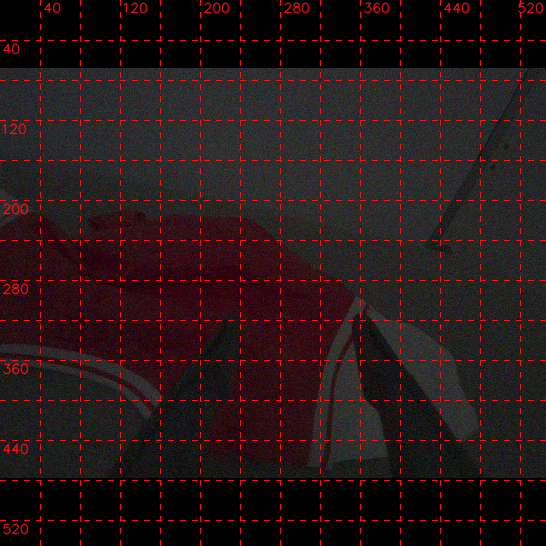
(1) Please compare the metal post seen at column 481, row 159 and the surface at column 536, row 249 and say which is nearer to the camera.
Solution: It's the metal post seen at column 481, row 159.
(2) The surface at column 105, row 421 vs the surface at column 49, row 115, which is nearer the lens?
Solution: That's the surface at column 105, row 421.
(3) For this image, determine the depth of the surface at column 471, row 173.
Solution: Estimated at 48.5 cm.
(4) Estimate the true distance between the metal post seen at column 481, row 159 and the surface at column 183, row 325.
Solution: They're about 56.4 cm apart.
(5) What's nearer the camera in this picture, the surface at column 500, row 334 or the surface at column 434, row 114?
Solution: The surface at column 500, row 334 sits closer.
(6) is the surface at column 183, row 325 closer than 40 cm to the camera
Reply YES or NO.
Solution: YES.
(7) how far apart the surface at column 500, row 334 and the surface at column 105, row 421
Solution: Approximately 36.6 cm.
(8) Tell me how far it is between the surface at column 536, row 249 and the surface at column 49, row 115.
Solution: approx 102.0 cm
